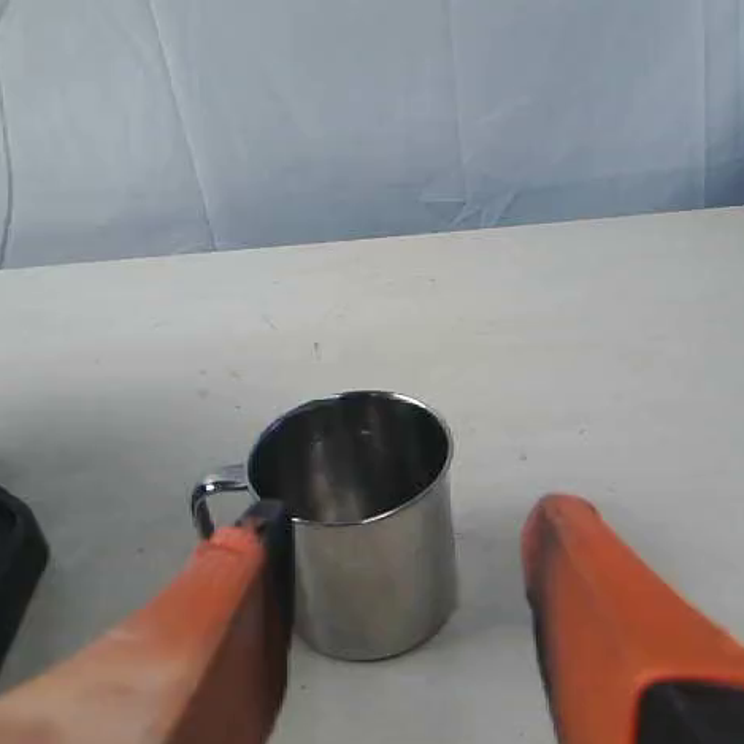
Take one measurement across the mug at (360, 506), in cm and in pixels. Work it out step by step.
Real span ≈ 11.3 cm
Opposite edges: (310, 402), (426, 642)
Apparent span = √((426 − 310)² + (642 − 402)²) = 267 px
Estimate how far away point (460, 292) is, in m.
0.587
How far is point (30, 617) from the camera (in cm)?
36.5
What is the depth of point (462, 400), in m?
0.474
